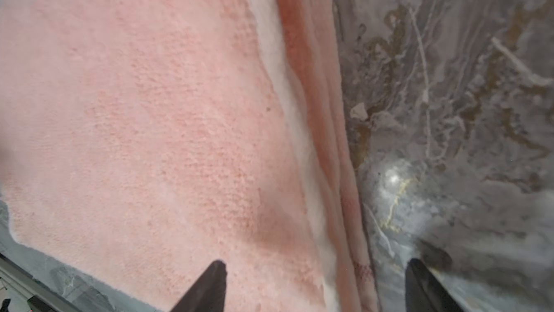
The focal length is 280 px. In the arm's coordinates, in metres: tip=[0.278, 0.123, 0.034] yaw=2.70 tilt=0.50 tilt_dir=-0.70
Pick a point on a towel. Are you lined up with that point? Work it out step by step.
Towel: pixel (142, 85)
Spot straight below the gripper: (323, 256)
Error right in the picture ≈ -0.074 m
Error up in the picture ≈ 0.054 m
Picture right, in the arm's axes = (cos(yaw), sin(yaw)) = (cos(2.70), sin(2.70)) = (-0.904, 0.427)
Picture up, in the arm's axes = (-sin(yaw), cos(yaw)) = (-0.427, -0.904)
Move = error right × picture right + error up × picture up = -0.074 × (-0.904, 0.427) + 0.054 × (-0.427, -0.904) = (0.044, -0.080) m
New position = tip + move = (0.278, 0.123) + (0.044, -0.080) = (0.322, 0.043) m
Length of the move = √(0.044² + (-0.080)²) = 0.091 m
Lined up (within 0.02 m)? 0.091 ≥ 0.02, so no
